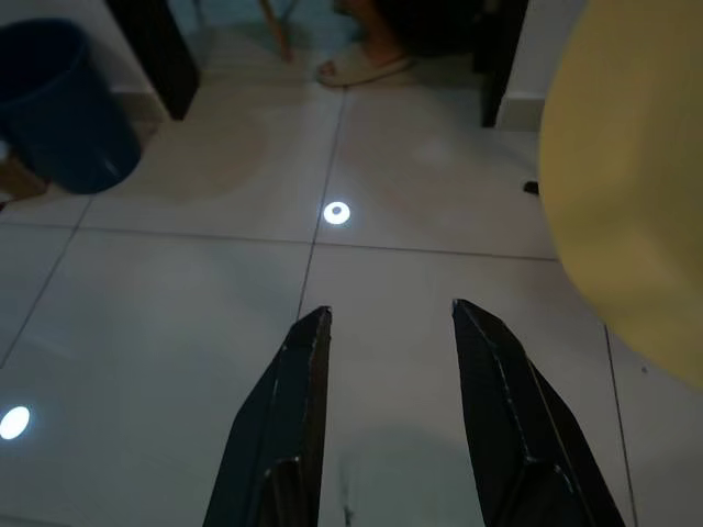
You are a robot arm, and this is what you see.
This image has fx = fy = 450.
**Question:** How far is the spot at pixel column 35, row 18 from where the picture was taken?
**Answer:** 95.0 cm.

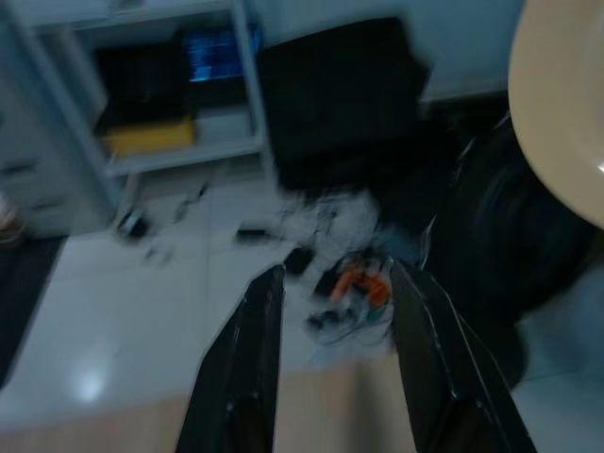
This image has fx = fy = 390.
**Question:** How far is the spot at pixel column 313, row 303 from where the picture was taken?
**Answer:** 102.0 cm.

